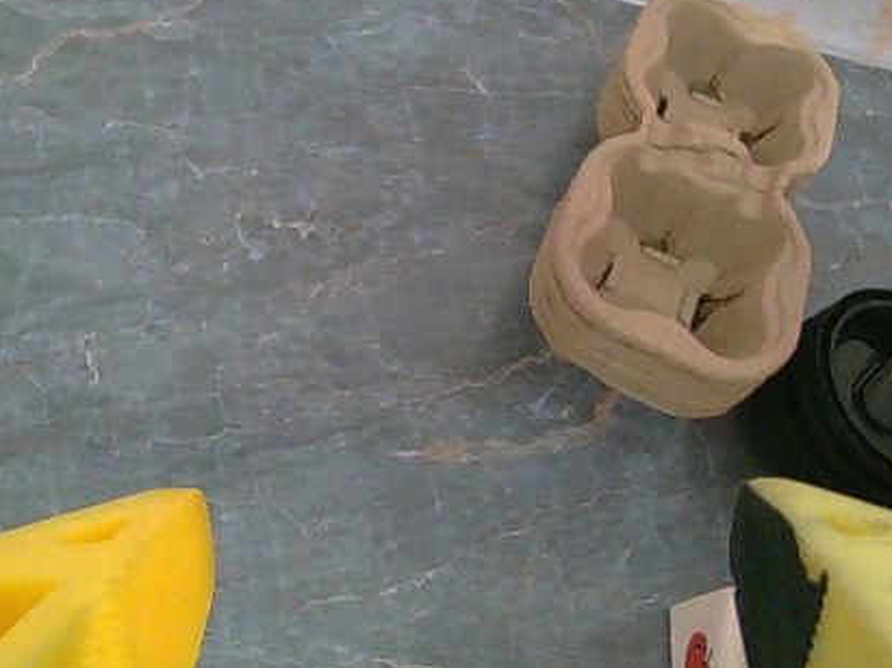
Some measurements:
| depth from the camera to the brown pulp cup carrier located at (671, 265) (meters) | 0.392 |
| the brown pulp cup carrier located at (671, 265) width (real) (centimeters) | 10.3 |
